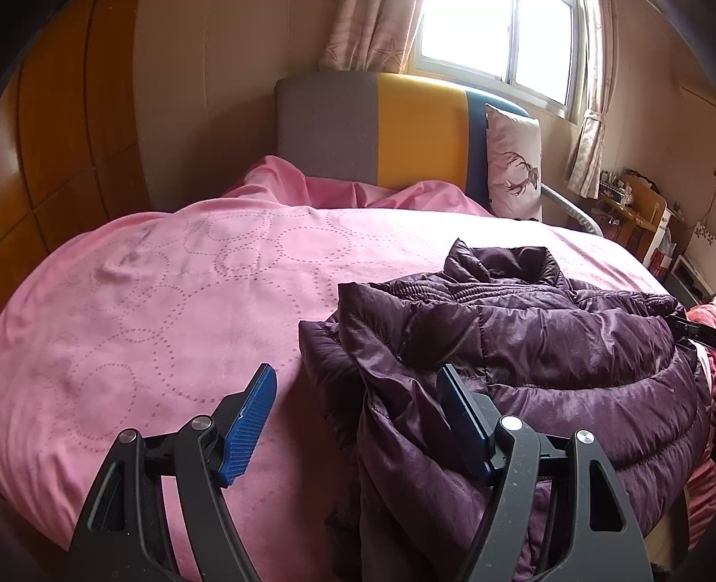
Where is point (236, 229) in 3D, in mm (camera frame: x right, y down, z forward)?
(-197, -112, 403)

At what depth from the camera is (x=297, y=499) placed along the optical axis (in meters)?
0.14

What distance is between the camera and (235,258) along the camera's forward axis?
34.4 centimetres

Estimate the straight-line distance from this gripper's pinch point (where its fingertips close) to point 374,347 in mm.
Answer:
36

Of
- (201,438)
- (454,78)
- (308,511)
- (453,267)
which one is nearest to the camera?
(201,438)

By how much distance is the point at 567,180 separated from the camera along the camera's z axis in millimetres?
1339

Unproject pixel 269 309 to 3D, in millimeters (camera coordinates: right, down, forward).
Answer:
(-94, 10, 280)

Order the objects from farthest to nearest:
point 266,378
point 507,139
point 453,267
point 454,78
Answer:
1. point 454,78
2. point 507,139
3. point 453,267
4. point 266,378

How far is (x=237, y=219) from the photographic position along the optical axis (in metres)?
0.43

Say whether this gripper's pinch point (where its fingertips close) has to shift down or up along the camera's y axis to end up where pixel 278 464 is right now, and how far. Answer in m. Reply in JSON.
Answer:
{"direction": "down", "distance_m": 0.080}

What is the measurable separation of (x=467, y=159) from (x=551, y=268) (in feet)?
2.99

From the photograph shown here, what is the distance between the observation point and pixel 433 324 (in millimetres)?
186

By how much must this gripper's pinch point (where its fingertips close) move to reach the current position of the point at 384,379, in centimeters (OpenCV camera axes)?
(1.4, 0.8, 1.3)

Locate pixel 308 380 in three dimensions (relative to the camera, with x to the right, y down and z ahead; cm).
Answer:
(-4.1, 6.6, 21.9)

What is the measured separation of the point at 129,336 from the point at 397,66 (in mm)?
1294

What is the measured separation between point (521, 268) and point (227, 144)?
1302 mm

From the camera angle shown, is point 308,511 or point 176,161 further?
point 176,161

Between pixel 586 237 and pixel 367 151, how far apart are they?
31.42 inches

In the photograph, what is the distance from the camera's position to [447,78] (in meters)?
1.02

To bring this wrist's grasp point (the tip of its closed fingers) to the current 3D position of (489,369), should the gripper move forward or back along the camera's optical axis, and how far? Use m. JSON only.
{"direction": "forward", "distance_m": 0.042}

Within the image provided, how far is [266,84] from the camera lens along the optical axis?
905mm

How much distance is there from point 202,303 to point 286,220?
8.33 inches

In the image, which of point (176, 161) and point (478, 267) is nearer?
point (478, 267)

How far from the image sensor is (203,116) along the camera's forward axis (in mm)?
938

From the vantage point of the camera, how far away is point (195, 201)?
118.2cm

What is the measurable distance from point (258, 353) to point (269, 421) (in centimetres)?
7.0

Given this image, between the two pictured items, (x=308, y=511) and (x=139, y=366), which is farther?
(x=139, y=366)
